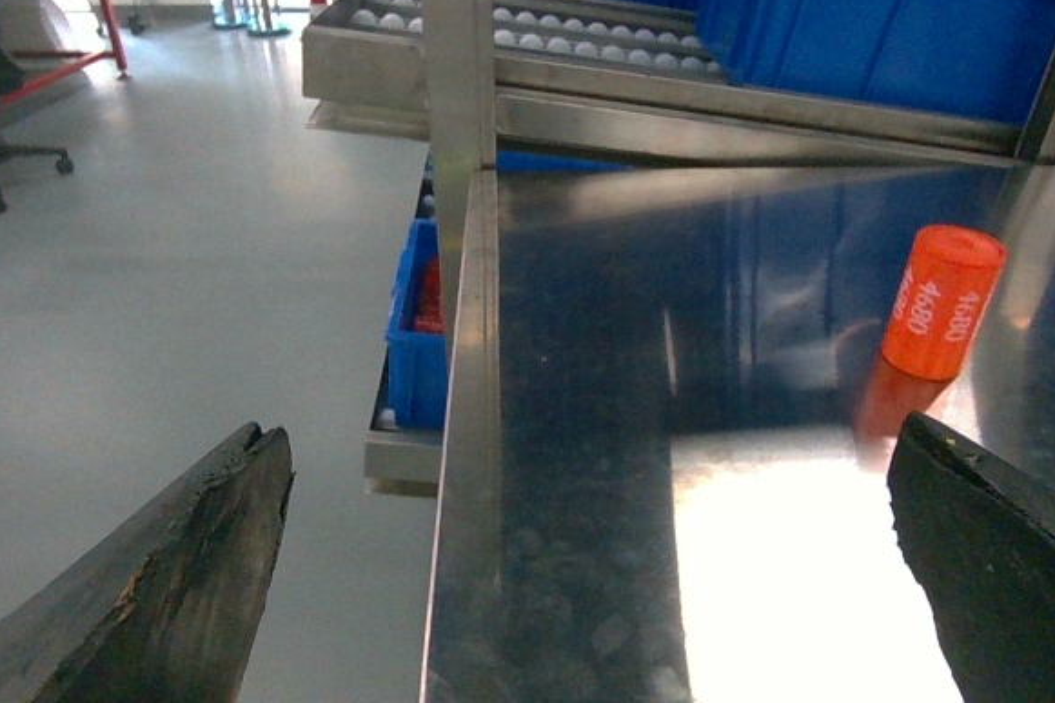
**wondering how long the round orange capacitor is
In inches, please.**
around 3.6 in

